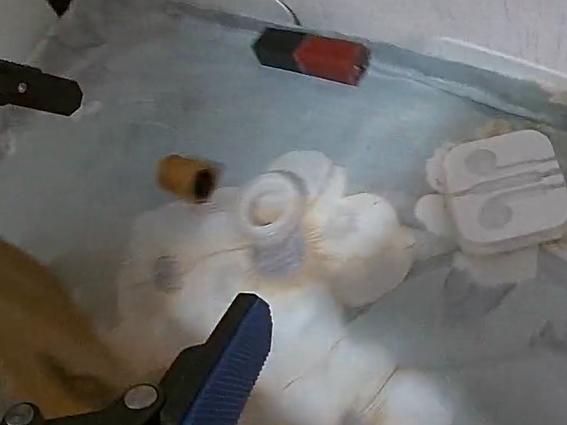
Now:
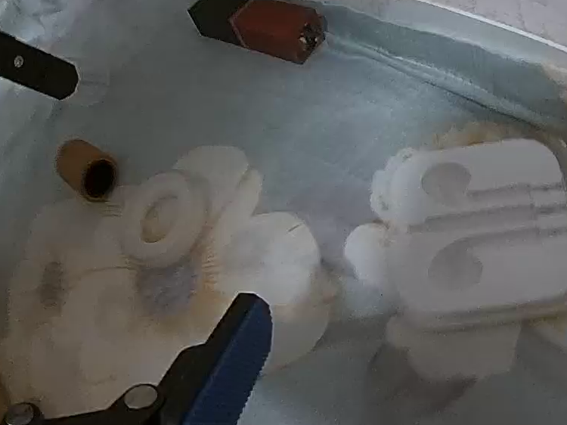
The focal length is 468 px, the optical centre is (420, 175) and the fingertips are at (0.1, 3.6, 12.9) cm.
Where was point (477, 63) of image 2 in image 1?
[490, 81]
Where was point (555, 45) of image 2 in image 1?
[543, 68]
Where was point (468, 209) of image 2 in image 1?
[497, 177]
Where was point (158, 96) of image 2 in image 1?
[237, 116]
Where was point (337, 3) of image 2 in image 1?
[380, 39]
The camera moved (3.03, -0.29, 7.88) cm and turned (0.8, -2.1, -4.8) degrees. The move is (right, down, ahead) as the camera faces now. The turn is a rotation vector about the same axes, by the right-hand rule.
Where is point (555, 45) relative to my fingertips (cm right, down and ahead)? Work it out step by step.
Match in image 1: (543, 68)
Lens distortion: small
Corrected for the turn = (543, 68) rotated by (-0.8, 2.1, 4.8) degrees = (569, 85)
Parallax in y = 85 - 45 = 40 px
Pixels from centre = 85 - 175 = -90 px
Depth = (focal length * move down - pixels from centre * move ahead) / parallax = (468 * (-0.29) - (-90) * 7.88) / 40 = (-135.72 - (-709.2)) / 40 = 573.48 / 40 = 14.3 cm
Right of the camera ~ 4.4 cm
Down from the camera ~ -4.2 cm
Offset = (right, down, depth) - fingertips = (4.4, -4.2, 14.3) - (0.1, 3.6, 12.9) = (4.3, -7.8, 1.4) cm
Between the fingers? no
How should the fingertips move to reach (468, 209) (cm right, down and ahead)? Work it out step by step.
Match in image 1: (497, 177)
Lens distortion: small
Corrected for the turn = (497, 177) rotated by (-0.8, 2.1, 4.8) degrees = (514, 191)
Parallax in x = 514 - 468 = 46 px
Pixels from centre = 514 - 420 = 94 px
Depth = (focal length * move right - pixels from centre * move ahead) / parallax = (468 * 3.03 - 94 * 7.88) / 46 = (1418.04 - 740.72) / 46 = 677.32 / 46 = 14.7 cm
Right of the camera = (x - centre x) * depth / focal length = (468 - 420) * 14.7 / 468 = 1.5 cm
Down from the camera = (y - centre y) * depth / focal length = (209 - 175) * 14.7 / 468 = 1.1 cm
Offset = (right, down, depth) - fingertips = (1.5, 1.1, 14.7) - (0.1, 3.6, 12.9) = (1.4, -2.5, 1.8) cm
Between the fingers? no
